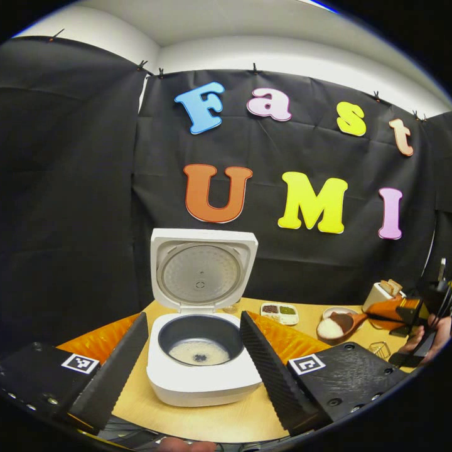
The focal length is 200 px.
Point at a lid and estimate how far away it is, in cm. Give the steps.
Pixel: (201, 258)
Edges: (151, 269), (250, 272)
Apparent size = sqrt((250 - 151)**2 + (272 - 269)**2) = 99 px
Actual size ~ 22.2 cm
Distance = focal length * actual size / apparent size = 200 * 22.2 / 99 = 44.8 cm
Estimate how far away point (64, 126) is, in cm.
55.6
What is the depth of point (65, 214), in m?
0.658
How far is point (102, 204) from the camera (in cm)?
80.3
